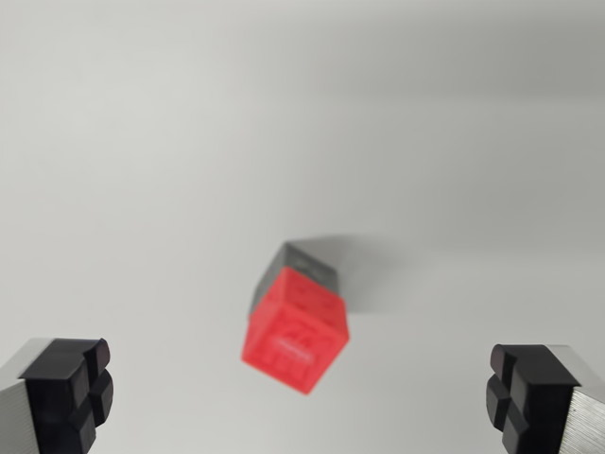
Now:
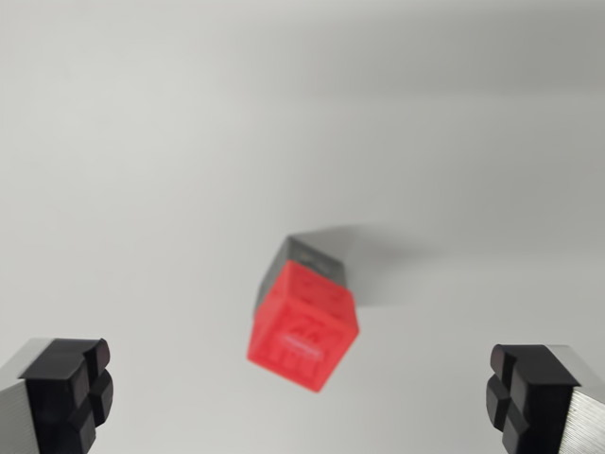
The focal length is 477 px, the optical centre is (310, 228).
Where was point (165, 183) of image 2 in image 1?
[168, 186]
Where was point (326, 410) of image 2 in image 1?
[315, 412]
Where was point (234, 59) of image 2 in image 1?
[240, 70]
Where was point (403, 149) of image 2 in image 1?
[398, 164]
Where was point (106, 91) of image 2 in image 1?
[114, 96]
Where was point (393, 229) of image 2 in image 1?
[387, 239]
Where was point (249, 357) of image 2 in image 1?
[242, 359]
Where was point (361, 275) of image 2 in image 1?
[354, 283]
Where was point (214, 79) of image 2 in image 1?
[219, 89]
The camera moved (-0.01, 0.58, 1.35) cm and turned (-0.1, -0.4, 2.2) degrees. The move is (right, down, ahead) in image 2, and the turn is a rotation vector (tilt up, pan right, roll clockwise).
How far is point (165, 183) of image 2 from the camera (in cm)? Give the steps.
Match in image 1: (168, 186)
Lens distortion: small
Without the rotation = (168, 186) rotated by (0.1, 0.4, -2.2) degrees = (170, 191)
Shift in y = 191 - 183 = 8 px, too small to triangulate
Depth: about 38.3 cm
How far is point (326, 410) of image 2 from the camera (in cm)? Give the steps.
Match in image 1: (315, 412)
Lens distortion: small
Without the rotation = (315, 412) rotated by (0.1, 0.4, -2.2) degrees = (325, 411)
Shift in x = 325 - 326 = -1 px, too small to triangulate
Depth: about 45.6 cm
